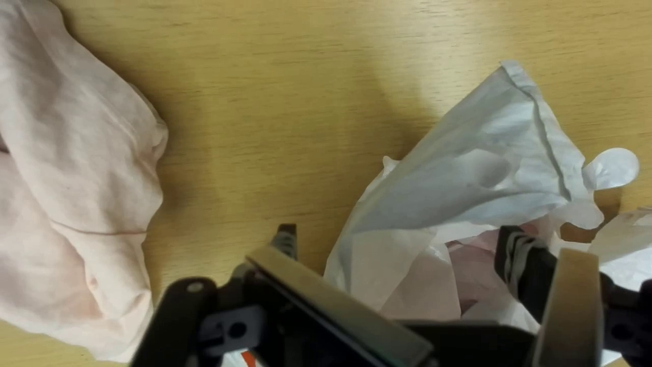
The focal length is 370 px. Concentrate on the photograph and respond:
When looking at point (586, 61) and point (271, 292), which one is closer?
point (271, 292)

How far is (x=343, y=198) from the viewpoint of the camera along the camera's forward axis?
12.35 inches

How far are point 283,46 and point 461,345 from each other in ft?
0.748

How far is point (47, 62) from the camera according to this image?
22.2 centimetres

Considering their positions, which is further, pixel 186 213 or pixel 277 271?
pixel 186 213

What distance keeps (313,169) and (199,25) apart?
0.425ft

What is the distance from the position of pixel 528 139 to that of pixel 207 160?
21.6cm

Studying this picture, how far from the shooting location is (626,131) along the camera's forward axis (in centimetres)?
32.7

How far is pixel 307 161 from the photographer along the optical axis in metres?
0.296

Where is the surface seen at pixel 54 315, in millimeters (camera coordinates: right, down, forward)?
(-204, 98, 279)

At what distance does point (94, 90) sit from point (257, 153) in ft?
0.365

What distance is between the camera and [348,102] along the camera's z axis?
28.1cm

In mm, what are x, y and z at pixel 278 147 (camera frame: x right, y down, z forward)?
(-38, -29, 287)

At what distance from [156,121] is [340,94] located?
5.08 inches

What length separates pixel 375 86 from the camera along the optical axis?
279mm

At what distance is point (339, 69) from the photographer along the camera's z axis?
0.270m

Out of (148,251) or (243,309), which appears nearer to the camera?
(243,309)

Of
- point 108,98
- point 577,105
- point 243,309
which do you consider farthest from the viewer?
point 577,105

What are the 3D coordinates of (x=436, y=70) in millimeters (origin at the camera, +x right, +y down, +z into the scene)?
(82, -86, 281)

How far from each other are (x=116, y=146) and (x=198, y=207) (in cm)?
8.0

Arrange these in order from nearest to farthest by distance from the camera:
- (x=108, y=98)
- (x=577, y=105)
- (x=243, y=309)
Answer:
(x=243, y=309)
(x=108, y=98)
(x=577, y=105)

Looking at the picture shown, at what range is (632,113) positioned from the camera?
0.321 m

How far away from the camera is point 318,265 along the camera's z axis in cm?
33.9
